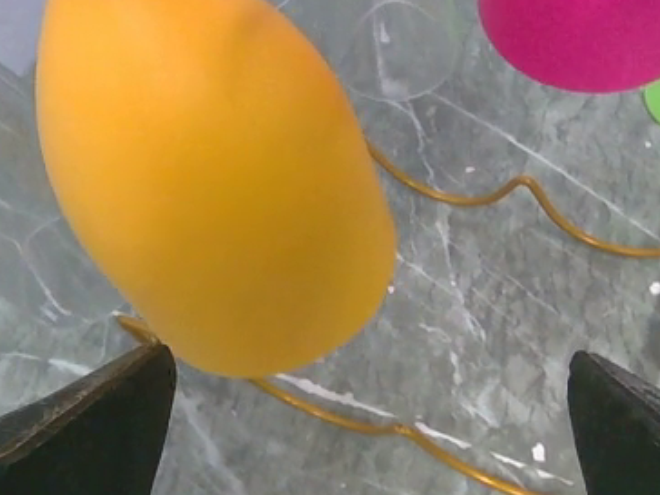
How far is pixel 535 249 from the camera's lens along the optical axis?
39.9 cm

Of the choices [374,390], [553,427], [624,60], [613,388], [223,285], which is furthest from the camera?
[374,390]

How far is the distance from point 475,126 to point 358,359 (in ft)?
0.565

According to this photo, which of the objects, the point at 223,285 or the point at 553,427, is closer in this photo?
the point at 223,285

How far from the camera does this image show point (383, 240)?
20.1 cm

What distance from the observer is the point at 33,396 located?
418 millimetres

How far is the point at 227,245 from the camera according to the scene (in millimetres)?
157

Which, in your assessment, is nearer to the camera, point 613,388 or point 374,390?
point 613,388

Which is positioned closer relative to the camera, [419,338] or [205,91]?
[205,91]

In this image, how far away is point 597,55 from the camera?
8.50 inches

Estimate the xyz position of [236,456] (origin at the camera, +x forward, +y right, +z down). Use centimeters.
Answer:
(37.4, -4.9, 11.0)

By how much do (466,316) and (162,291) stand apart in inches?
9.85

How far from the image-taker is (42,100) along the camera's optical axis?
0.153 metres

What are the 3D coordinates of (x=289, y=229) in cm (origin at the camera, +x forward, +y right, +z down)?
(16.1, -0.9, -0.4)

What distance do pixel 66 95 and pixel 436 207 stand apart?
1.001 ft

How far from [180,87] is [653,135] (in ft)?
1.187

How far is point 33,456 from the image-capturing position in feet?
0.307

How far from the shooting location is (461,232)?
41.4 cm

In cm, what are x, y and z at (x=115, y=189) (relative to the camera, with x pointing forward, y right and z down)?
(15.0, -4.4, -1.2)

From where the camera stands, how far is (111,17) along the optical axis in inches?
5.39

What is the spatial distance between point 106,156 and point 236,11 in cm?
4.0

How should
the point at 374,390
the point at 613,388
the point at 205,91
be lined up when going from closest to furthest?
the point at 613,388 → the point at 205,91 → the point at 374,390

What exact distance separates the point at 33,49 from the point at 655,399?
56.7 centimetres
